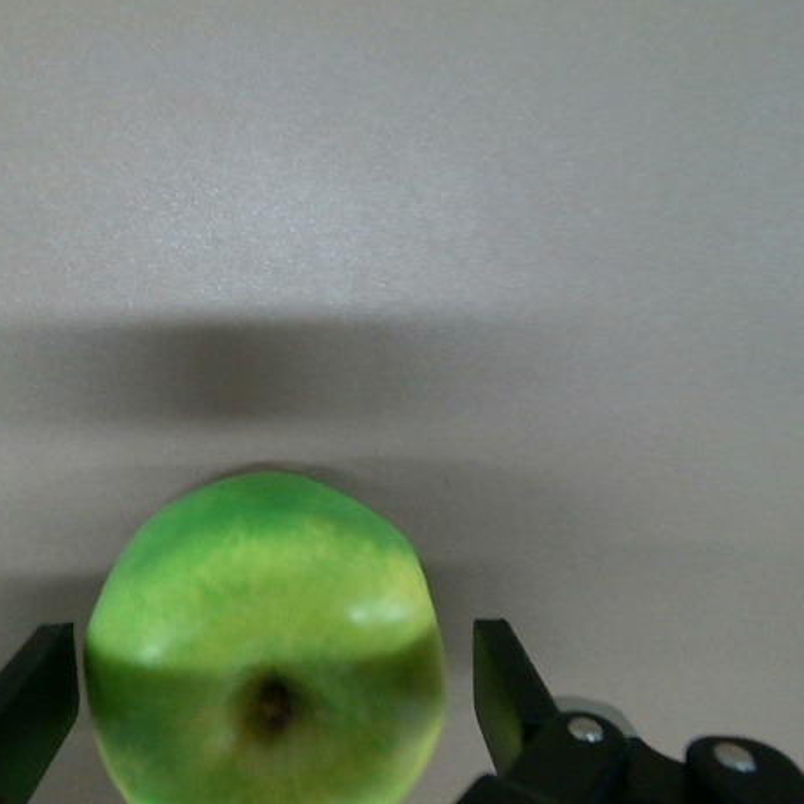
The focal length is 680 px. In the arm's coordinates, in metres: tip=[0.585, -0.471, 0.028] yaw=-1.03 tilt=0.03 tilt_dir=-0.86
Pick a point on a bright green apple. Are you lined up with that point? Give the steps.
Bright green apple: at (265, 654)
Going straight down, the gripper lands at: (275, 633)
Offset right in the picture ≈ -0.001 m
Offset up in the picture ≈ 0.010 m (measured in the arm's xy plane; from this camera angle, the point appears below the landing spot)
Picture right, in the arm's axes = (cos(yaw), sin(yaw)) = (cos(-1.03), sin(-1.03)) = (0.515, -0.857)
Picture up, in the arm's axes = (-sin(yaw), cos(yaw)) = (0.857, 0.515)
Move = offset right × picture right + offset up × picture up = -0.001 × (0.515, -0.857) + 0.010 × (0.857, 0.515) = (0.008, 0.006) m
Goal = tip + move = (0.585, -0.471) + (0.008, 0.006) = (0.593, -0.465) m
Distance to move = √(0.008² + 0.006²) = 0.010 m
Lined up (within 0.02 m)? 0.010 < 0.02, so yes
